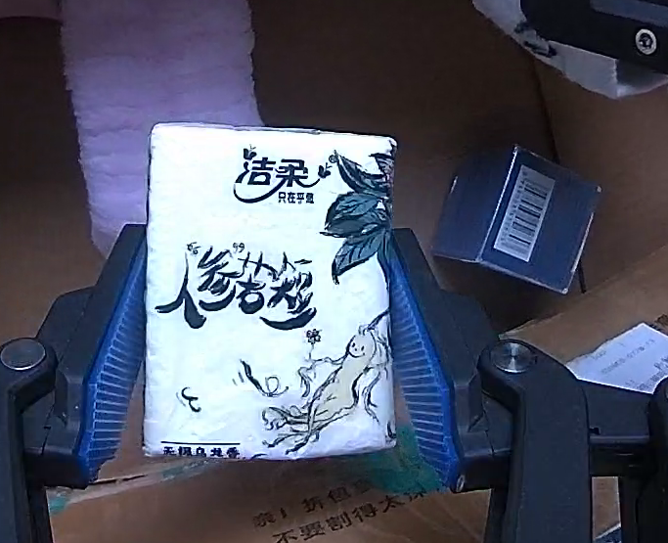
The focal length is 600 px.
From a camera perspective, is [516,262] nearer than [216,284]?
No

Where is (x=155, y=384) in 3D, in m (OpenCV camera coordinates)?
(-0.030, 0.021, 0.102)

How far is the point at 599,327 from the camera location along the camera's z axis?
183 millimetres

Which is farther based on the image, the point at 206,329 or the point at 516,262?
the point at 516,262

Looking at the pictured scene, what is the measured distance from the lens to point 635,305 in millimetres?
187

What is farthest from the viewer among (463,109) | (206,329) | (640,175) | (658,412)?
(640,175)

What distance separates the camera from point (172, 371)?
10.2 cm

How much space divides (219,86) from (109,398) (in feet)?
0.306

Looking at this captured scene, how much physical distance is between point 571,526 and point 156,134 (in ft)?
0.294

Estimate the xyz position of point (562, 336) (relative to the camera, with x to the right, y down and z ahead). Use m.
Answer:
(0.072, 0.024, 0.184)

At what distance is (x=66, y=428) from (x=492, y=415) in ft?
0.187

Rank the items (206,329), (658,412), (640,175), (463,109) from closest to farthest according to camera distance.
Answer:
(658,412) < (206,329) < (463,109) < (640,175)

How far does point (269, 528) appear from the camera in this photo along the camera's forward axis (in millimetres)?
141

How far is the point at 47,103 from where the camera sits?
15.9 cm

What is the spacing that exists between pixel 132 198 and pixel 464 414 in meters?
0.101

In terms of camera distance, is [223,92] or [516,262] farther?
[516,262]

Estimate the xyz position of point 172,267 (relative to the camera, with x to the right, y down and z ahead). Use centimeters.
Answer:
(-2.8, 0.0, 10.2)

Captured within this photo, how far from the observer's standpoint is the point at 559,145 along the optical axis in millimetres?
210

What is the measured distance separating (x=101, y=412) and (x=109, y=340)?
12 millimetres

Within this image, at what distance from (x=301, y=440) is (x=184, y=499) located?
0.071 meters

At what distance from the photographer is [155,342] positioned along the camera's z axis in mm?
102

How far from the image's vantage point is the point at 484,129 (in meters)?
0.202

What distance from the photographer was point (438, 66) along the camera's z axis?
19.3cm
